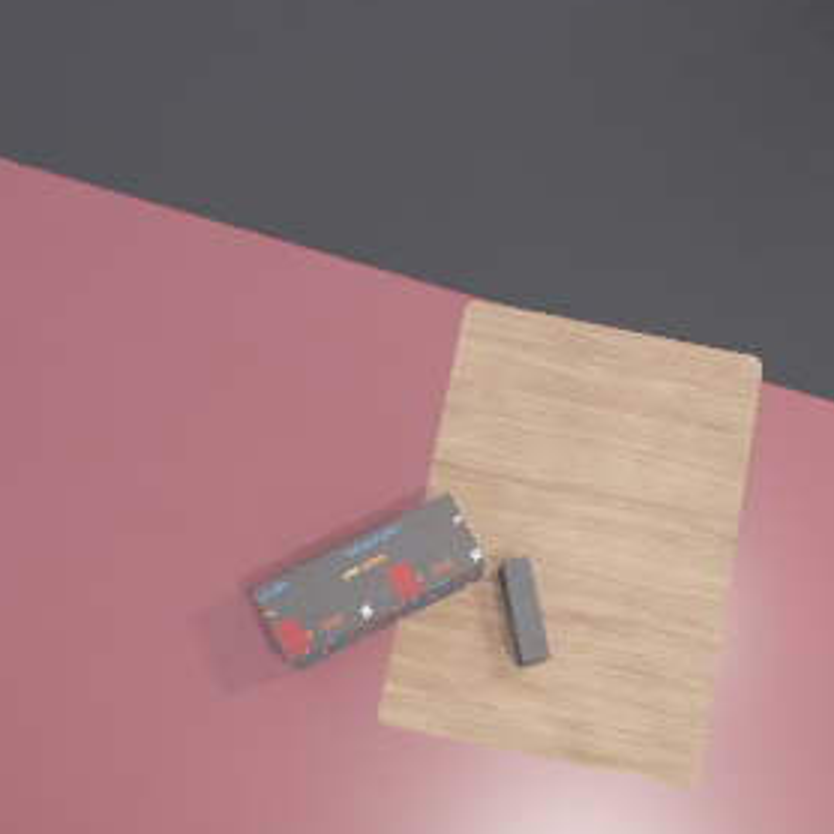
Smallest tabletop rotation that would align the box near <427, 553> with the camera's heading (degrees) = 63 deg
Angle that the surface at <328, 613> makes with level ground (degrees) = 0 deg
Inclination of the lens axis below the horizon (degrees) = 74 deg
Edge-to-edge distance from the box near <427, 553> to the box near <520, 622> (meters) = 0.02 metres
